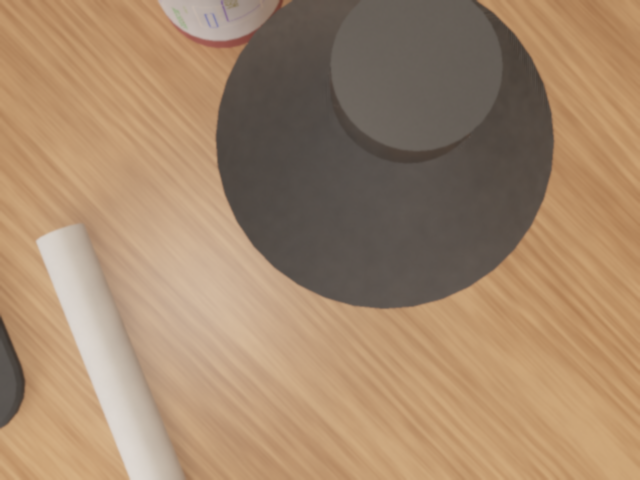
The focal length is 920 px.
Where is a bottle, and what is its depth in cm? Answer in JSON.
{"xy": [384, 146], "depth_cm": 16.1}
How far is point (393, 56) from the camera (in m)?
0.160
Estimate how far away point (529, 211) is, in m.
0.232
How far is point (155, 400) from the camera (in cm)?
46.6
